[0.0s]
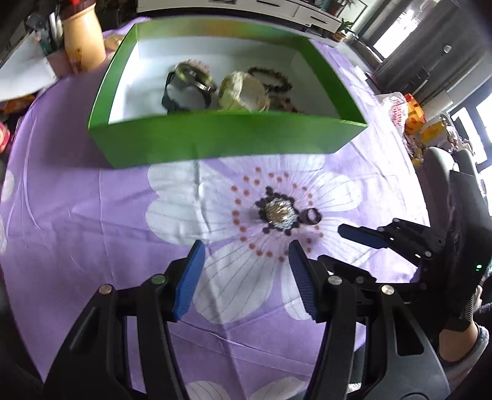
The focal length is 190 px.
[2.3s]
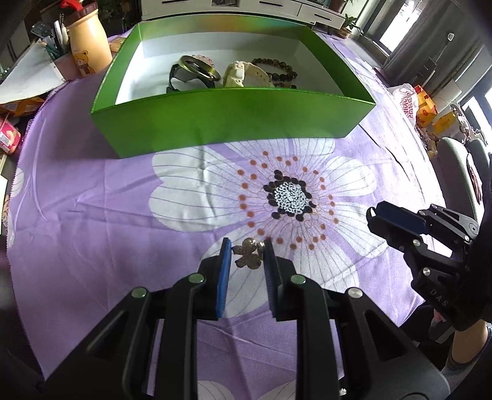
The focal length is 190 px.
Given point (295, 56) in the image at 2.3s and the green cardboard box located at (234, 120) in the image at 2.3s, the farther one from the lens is point (295, 56) in the image at 2.3s.
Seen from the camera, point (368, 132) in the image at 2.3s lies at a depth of 248 millimeters.
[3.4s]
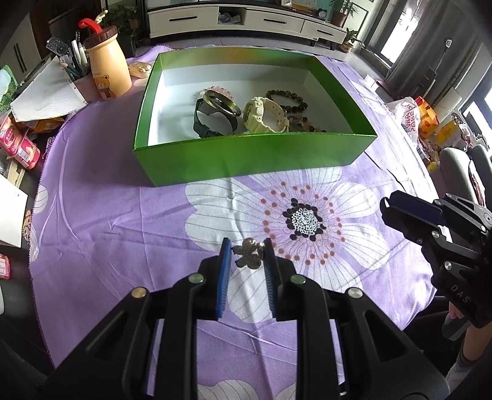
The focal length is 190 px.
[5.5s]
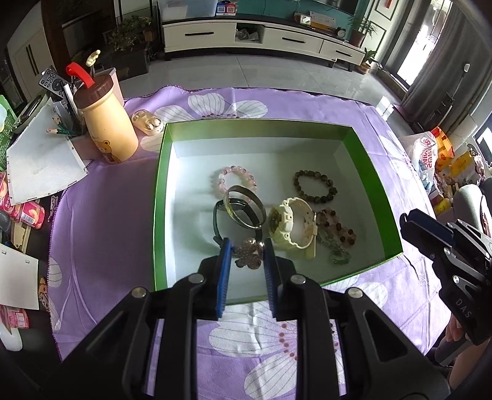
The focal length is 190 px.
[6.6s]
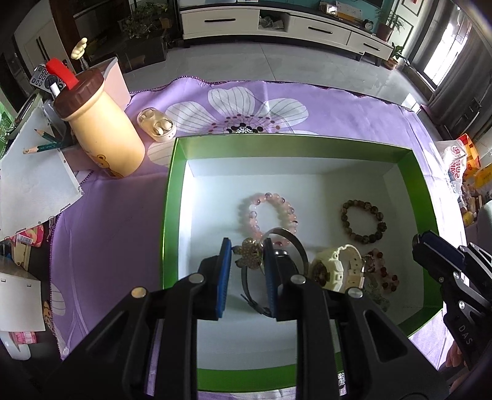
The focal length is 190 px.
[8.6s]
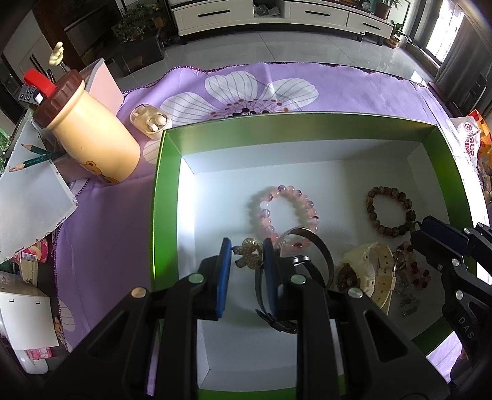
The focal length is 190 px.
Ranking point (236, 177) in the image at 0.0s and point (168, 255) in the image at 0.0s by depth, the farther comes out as point (236, 177) in the image at 0.0s.
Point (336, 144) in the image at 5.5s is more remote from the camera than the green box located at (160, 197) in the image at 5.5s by 109 millimeters.
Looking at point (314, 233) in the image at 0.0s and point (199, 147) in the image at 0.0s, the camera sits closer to point (199, 147) in the image at 0.0s.
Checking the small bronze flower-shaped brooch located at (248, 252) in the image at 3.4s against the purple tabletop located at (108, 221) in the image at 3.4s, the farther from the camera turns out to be the purple tabletop.
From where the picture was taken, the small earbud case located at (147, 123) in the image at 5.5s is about 286 millimeters away.
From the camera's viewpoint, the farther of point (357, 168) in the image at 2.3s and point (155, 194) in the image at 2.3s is point (357, 168) in the image at 2.3s.
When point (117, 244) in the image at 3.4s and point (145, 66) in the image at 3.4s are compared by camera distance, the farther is point (145, 66) in the image at 3.4s.
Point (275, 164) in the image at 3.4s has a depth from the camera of 216 millimeters.
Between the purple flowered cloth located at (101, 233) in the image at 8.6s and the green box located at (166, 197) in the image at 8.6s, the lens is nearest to the green box.
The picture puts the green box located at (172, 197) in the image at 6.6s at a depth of 141 millimeters.
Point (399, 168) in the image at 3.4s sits 284 millimeters from the camera.
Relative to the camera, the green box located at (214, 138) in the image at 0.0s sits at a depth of 158 millimeters.
